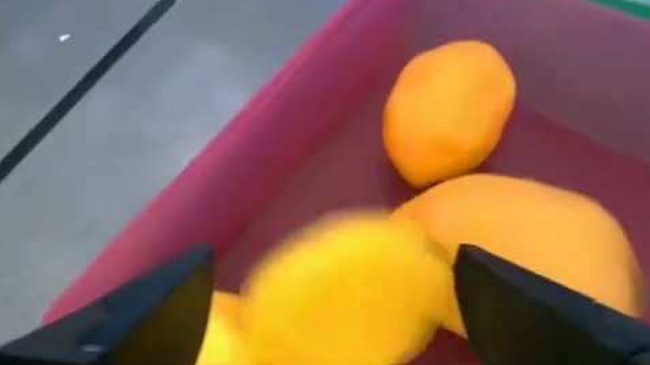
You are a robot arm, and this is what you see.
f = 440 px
Work out which of the yellow lemon at (351,298) and pixel (476,146) is closer to the camera.
[1] the yellow lemon at (351,298) [2] pixel (476,146)
Answer: 1
Please tell me the depth of pixel (2,32) as seen from the camera.
[1] 1151 millimetres [2] 1749 millimetres
Answer: 2
Distance from camera: which is greater, pixel (226,134) or pixel (78,37)?
[1] pixel (78,37) [2] pixel (226,134)
Answer: 1
which is deeper pixel (522,248) or pixel (528,144)
[1] pixel (522,248) [2] pixel (528,144)
Answer: 2
